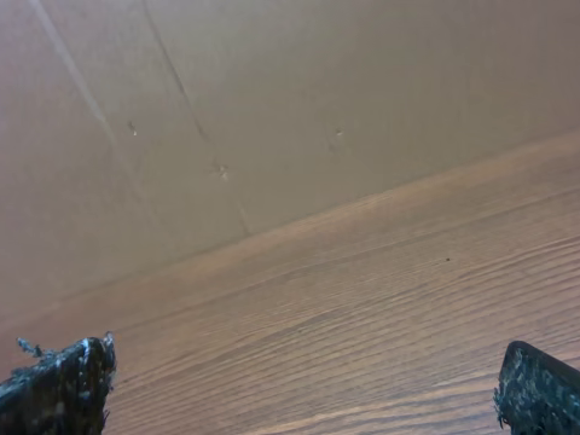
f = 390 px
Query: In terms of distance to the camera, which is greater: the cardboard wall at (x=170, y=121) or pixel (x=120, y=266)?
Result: pixel (x=120, y=266)
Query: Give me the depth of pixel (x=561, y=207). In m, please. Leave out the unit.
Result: 0.407
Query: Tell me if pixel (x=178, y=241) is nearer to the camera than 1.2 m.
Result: Yes
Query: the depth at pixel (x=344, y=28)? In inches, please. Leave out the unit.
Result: 20.9
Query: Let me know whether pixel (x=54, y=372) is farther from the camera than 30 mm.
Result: Yes
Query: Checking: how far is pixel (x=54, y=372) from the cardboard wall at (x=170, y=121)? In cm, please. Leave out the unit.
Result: 56.9
